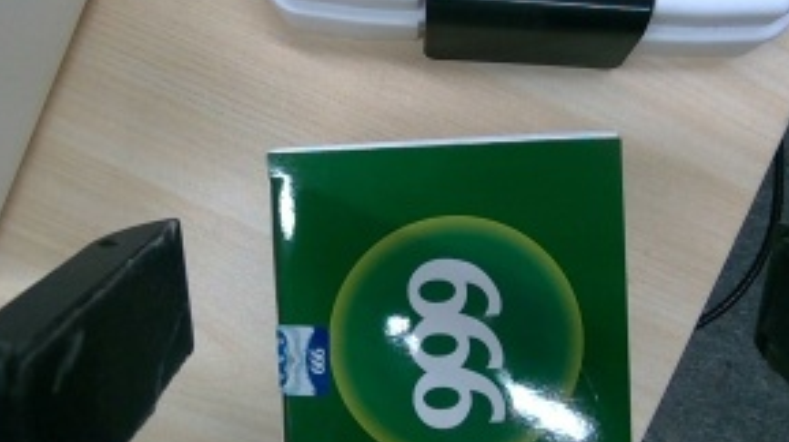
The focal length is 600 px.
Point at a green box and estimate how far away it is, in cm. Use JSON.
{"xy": [451, 257], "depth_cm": 12.5}
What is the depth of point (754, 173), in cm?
20.1
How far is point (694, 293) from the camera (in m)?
0.202
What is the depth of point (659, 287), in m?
0.202
